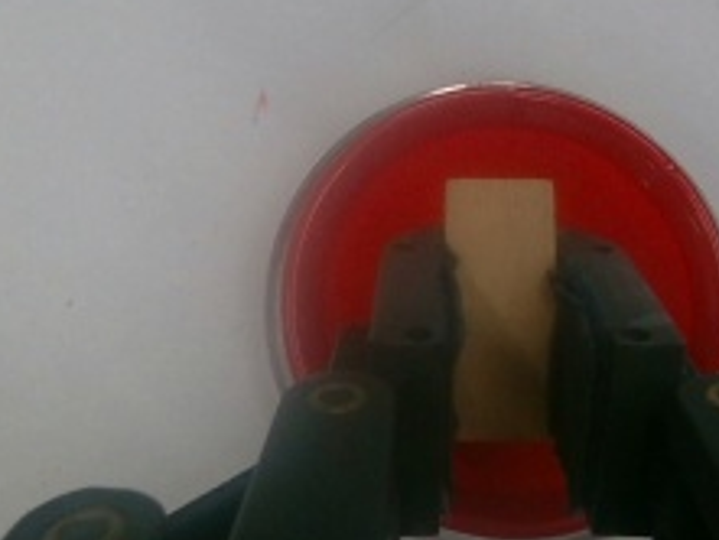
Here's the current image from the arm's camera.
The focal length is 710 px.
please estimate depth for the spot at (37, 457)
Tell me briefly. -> Estimated at 0.12 m.
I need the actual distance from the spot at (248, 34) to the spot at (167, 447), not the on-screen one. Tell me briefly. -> Looks like 0.08 m.
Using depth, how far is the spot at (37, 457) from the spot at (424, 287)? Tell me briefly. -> ~0.08 m
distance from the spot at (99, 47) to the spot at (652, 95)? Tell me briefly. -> approx 0.11 m
